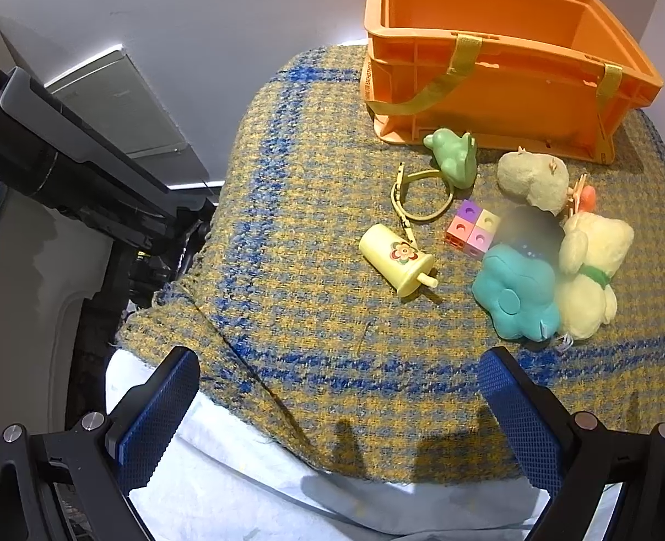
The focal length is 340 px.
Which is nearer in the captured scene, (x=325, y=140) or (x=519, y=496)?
(x=519, y=496)

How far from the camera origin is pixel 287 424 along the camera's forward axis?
0.22 meters

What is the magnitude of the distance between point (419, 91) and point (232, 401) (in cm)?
28.8

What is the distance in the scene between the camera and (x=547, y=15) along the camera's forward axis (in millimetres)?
248

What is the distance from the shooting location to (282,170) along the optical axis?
32.9cm

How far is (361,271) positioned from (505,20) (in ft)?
1.09

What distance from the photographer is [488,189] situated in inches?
11.56

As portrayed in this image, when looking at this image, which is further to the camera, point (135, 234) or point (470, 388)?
point (135, 234)

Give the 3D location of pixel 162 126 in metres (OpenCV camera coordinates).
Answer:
(-0.343, -0.282, 0.573)

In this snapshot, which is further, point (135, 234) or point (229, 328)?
point (135, 234)

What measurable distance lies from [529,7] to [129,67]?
591mm

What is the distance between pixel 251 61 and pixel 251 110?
15.9cm

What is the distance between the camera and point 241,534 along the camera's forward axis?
17.2 centimetres

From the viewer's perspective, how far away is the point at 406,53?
0.22 metres

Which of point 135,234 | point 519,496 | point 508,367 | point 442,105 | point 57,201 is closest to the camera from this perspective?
point 508,367

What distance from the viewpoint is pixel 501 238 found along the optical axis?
0.845 feet

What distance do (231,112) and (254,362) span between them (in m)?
0.48

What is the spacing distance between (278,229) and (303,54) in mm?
267

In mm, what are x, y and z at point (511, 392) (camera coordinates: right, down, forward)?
(53, 37, 87)

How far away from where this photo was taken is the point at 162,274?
0.72 metres

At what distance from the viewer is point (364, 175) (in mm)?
317

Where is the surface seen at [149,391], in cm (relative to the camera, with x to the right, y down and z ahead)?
(-5.1, 3.4, 8.1)

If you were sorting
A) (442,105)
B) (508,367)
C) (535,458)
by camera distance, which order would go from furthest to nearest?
(442,105) > (508,367) > (535,458)
